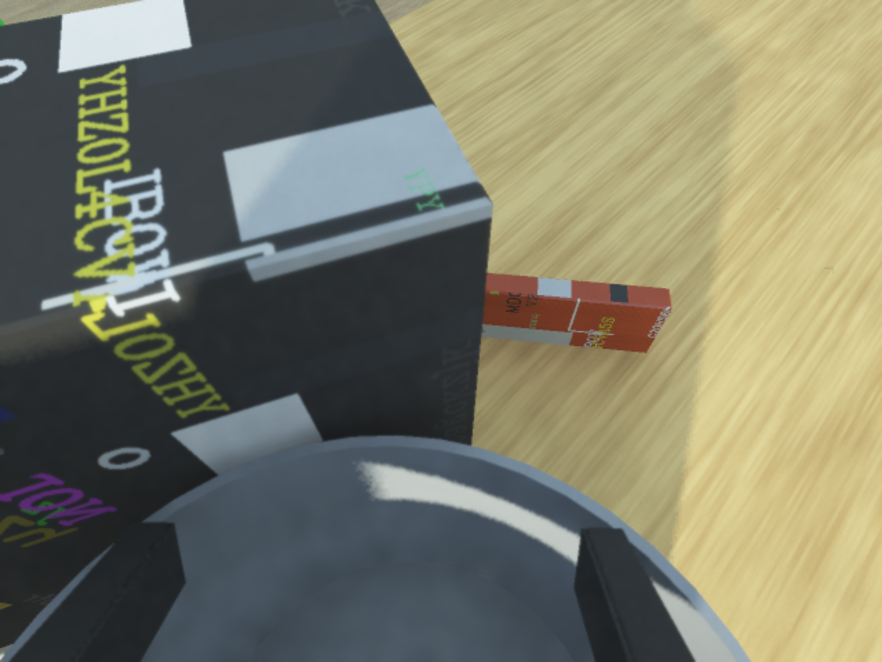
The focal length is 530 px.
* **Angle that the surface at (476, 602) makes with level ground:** 0 deg
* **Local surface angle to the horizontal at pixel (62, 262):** 0 deg
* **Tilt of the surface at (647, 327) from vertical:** 0 deg
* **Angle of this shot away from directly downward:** 33 deg
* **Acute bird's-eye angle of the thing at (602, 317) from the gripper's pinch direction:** 7 deg
